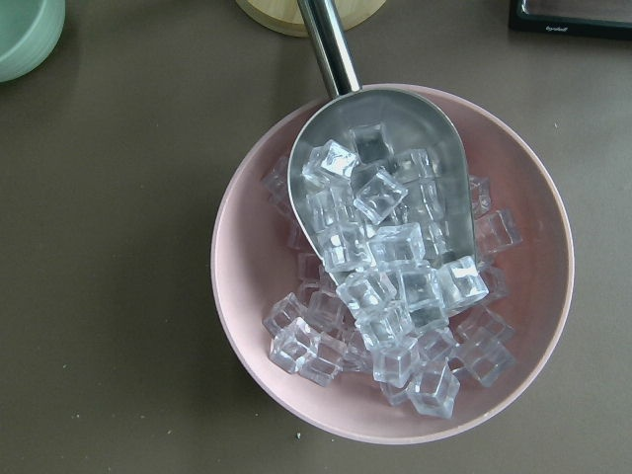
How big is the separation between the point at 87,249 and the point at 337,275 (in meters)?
0.22

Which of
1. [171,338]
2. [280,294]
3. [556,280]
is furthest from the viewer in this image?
[171,338]

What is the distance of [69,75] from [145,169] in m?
0.10

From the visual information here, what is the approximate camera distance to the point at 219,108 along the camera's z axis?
0.37m

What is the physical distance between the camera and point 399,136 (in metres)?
0.26

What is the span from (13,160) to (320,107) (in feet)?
0.91

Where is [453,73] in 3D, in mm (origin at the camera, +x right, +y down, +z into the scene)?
(107, -127, 358)

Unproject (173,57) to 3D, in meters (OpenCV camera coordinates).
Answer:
(-0.118, -0.145, 0.373)

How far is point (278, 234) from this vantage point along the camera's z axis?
12.75 inches

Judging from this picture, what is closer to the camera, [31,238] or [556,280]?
[556,280]

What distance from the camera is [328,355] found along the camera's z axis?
0.933 feet

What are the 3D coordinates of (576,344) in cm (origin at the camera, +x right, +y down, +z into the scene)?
(18.9, 8.0, 33.4)

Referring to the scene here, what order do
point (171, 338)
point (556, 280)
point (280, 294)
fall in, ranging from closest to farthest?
point (556, 280), point (280, 294), point (171, 338)

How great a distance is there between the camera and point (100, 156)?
1.212 feet

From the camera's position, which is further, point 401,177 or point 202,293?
point 202,293

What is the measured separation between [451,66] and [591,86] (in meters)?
0.11

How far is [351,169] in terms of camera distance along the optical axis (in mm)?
260

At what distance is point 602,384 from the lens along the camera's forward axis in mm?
330

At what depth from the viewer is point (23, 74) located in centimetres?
35.6

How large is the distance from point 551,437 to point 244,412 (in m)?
0.23

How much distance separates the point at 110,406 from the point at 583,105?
43.0 cm

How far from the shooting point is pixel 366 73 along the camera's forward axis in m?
0.36
